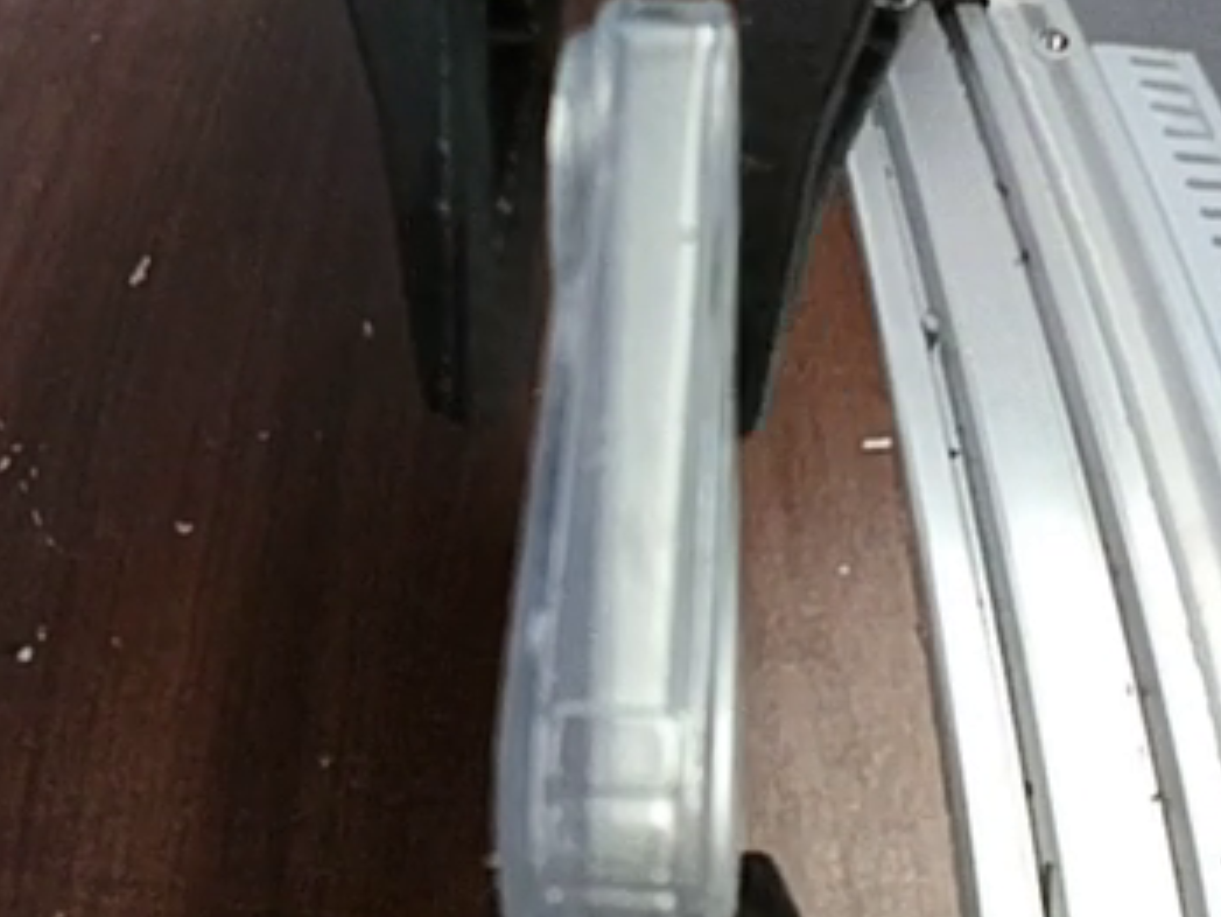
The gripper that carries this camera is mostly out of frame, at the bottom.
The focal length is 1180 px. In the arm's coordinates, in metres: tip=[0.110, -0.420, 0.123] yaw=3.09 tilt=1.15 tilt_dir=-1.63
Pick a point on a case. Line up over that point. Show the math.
Case: pixel (617, 733)
Where the gripper would land: (642, 910)
Offset right in the picture ≈ -0.003 m
Offset up in the picture ≈ -0.002 m
Picture right, in the arm's axes = (cos(yaw), sin(yaw)) = (cos(3.09), sin(3.09)) = (-0.999, 0.052)
Picture up, in the arm's axes = (-sin(yaw), cos(yaw)) = (-0.052, -0.999)
Move = offset right × picture right + offset up × picture up = -0.003 × (-0.999, 0.052) + (-0.002) × (-0.052, -0.999) = (0.003, 0.002) m
Goal = tip + move = (0.110, -0.420) + (0.003, 0.002) = (0.113, -0.418) m
Distance to move = √(0.003² + 0.002²) = 0.004 m
Already lined up (within 0.02 m)? 0.004 < 0.02, so yes
